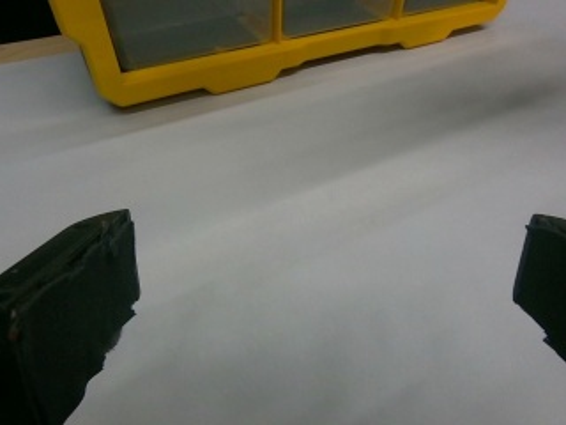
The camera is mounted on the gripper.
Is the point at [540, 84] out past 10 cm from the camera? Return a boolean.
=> True
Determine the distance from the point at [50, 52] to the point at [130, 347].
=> About 31.6 cm apart.
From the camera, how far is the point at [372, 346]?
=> Close to 15.9 cm.
